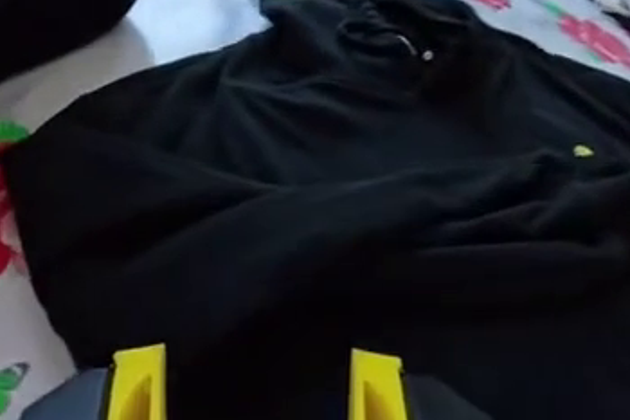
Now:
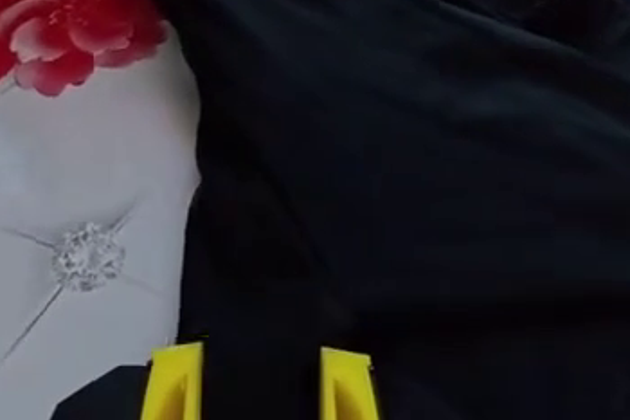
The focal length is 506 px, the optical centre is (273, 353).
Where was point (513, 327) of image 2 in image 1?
[494, 357]
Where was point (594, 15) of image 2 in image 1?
[475, 68]
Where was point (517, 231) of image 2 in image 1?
[471, 280]
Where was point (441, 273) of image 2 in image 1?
[424, 335]
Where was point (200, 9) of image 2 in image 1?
[163, 175]
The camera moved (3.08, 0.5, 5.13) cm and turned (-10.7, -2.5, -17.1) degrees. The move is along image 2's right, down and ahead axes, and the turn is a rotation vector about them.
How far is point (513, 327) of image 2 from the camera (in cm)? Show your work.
Same point in image 1: (494, 357)
Lens distortion: too large to triangulate
Depth by eye ~ 28.5 cm
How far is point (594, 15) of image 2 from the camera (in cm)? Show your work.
Same point in image 1: (475, 68)
Lens distortion: too large to triangulate
Depth by eye ~ 36.3 cm
